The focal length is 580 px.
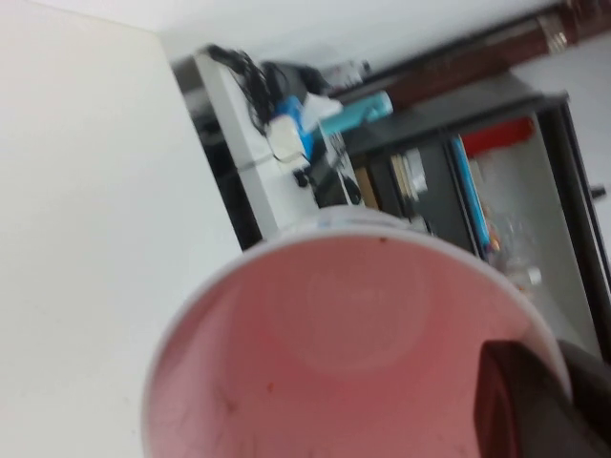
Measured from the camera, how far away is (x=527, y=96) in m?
2.588

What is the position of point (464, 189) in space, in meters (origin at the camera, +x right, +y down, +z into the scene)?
(0.686, -0.198, 2.558)

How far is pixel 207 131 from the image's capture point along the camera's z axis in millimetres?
1046

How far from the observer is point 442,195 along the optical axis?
2.595m

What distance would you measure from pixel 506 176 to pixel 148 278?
243.0 centimetres

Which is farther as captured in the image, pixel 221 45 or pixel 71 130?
pixel 221 45

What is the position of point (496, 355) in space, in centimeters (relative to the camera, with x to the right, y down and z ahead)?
(3.4, 2.2, 10.6)

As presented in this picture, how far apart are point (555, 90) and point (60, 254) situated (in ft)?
9.031

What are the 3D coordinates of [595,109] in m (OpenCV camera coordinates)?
(1.325, -0.579, 2.706)

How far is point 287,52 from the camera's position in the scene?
1.302m

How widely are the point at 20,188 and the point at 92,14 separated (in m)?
0.283

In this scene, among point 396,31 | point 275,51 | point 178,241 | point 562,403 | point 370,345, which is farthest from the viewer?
point 396,31

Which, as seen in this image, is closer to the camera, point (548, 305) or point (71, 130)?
point (71, 130)

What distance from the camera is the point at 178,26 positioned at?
79.1cm

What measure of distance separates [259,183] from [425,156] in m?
1.705

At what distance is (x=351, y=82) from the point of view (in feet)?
6.217

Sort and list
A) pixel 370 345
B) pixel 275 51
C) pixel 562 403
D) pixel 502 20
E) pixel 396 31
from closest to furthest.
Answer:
pixel 562 403, pixel 370 345, pixel 275 51, pixel 396 31, pixel 502 20

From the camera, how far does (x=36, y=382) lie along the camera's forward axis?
1.233 ft

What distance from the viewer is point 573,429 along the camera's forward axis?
8.0cm

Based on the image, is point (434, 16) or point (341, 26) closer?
point (341, 26)

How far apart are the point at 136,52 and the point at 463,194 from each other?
2.074 metres

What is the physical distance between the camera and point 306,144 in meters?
1.168

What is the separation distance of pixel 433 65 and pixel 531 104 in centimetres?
46.6
